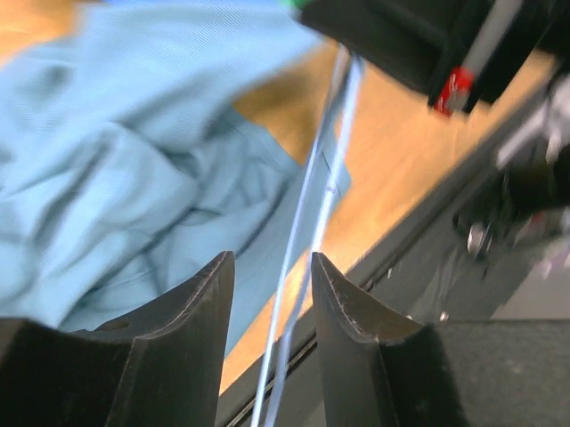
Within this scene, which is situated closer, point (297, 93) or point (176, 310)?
point (176, 310)

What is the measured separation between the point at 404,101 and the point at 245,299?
10.51 inches

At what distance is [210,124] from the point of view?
0.923 feet

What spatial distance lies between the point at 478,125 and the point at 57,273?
44.0cm

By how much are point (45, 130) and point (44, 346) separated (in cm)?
23.7

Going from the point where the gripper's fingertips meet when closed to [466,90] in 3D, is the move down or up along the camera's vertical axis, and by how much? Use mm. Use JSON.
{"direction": "up", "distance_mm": 66}

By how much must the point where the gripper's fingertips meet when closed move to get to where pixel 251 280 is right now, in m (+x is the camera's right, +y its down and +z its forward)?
(-0.024, 0.035, 0.147)

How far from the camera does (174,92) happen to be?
0.236 meters

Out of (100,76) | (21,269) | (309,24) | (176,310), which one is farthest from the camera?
(100,76)

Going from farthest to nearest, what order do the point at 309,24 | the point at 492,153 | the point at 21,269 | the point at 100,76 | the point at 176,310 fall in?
the point at 492,153 → the point at 100,76 → the point at 21,269 → the point at 309,24 → the point at 176,310

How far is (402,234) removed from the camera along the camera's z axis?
35.6cm

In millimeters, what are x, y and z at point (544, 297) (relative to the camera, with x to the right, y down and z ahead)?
(305, 95, 409)

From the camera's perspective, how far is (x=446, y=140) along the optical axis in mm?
390

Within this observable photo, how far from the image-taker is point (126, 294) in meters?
0.245

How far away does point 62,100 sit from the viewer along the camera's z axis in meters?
0.224

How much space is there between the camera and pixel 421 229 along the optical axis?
36.5 centimetres

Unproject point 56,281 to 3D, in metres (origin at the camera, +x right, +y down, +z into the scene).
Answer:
(-0.139, 0.038, 0.208)

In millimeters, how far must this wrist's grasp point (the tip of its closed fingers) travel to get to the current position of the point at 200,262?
124

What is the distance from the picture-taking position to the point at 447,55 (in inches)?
5.00

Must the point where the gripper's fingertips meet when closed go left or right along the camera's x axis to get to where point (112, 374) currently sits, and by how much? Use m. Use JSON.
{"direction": "left", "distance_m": 0.019}

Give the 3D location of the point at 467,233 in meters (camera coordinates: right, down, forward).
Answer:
(0.196, 0.017, 0.378)

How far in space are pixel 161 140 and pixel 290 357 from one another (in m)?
0.208

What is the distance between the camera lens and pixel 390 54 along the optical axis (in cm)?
15.6

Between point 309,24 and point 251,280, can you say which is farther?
point 251,280

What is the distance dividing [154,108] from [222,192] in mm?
80

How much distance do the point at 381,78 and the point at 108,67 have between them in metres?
0.267

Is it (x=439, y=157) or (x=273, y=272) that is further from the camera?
(x=439, y=157)
